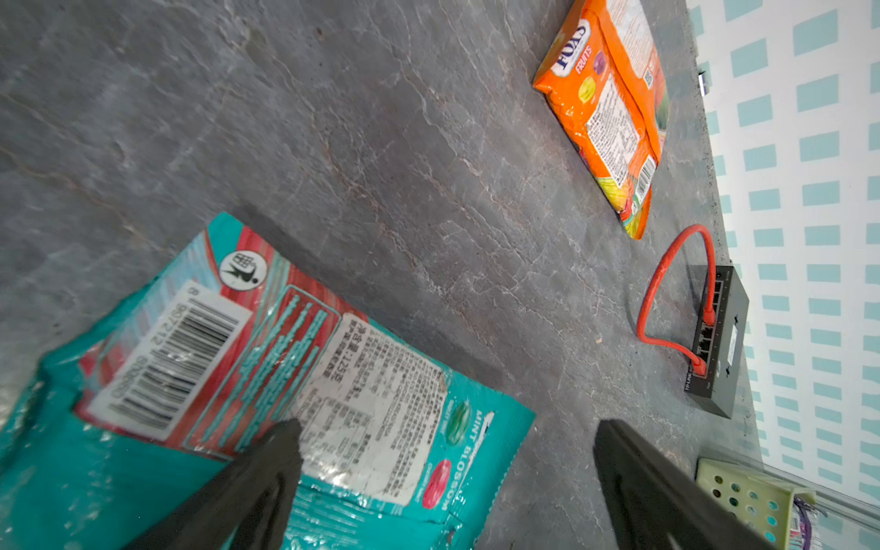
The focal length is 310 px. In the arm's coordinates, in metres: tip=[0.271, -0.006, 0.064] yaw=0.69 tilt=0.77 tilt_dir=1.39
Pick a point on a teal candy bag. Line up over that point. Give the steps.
Teal candy bag: at (233, 346)
Where the gripper would land: (398, 405)
Gap right in the image ≈ -0.053 m
Gap up in the image ≈ 0.029 m
Image right, in the arm's axes = (cos(yaw), sin(yaw)) = (cos(0.69), sin(0.69)) = (0.771, 0.637)
Image up, in the arm's axes = (-sin(yaw), cos(yaw)) = (-0.637, 0.771)
Move = gap right · image right + gap up · image up = -0.053 · (0.771, 0.637) + 0.029 · (-0.637, 0.771) = (-0.059, -0.011) m
Target = tip + move = (0.271, -0.006) + (-0.059, -0.011) = (0.212, -0.017) m
Length of the move = √((-0.059)² + (-0.011)²) = 0.060 m
Lined up before the move (within 0.02 m)? 0.060 ≥ 0.02, so no
